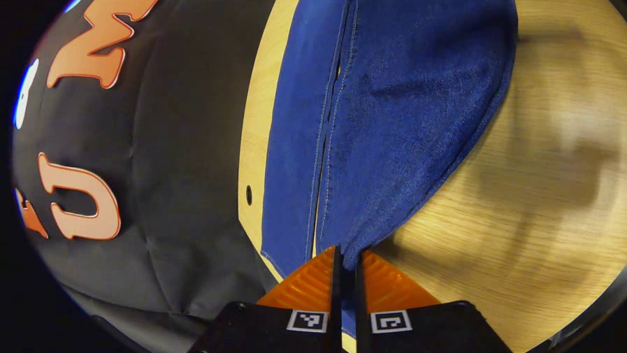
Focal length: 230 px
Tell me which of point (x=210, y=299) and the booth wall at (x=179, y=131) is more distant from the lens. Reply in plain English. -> Point (x=210, y=299), by depth.
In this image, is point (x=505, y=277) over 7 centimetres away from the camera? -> Yes.
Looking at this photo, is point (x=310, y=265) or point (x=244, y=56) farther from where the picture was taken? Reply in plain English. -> Point (x=244, y=56), by depth.
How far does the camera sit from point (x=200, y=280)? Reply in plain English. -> About 71.6 centimetres from the camera.
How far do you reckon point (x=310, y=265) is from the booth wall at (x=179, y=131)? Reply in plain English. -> My estimate is 69.6 centimetres.
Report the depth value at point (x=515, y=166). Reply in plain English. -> About 9.3 centimetres from the camera.
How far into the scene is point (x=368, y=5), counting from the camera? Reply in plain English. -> Looks like 16.9 centimetres.
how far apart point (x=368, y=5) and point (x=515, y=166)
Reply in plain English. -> I'd say 22.9 centimetres.
